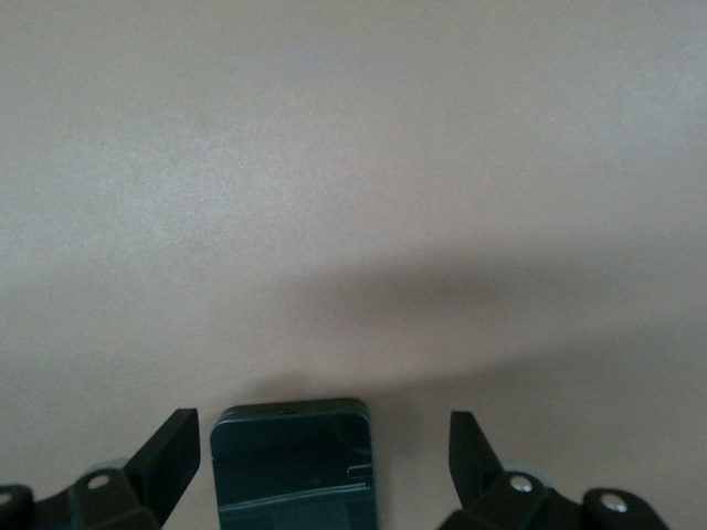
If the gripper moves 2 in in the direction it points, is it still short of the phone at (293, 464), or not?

no

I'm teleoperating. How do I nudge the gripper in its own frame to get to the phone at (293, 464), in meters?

0.017 m left / 0.031 m down / 0.023 m forward

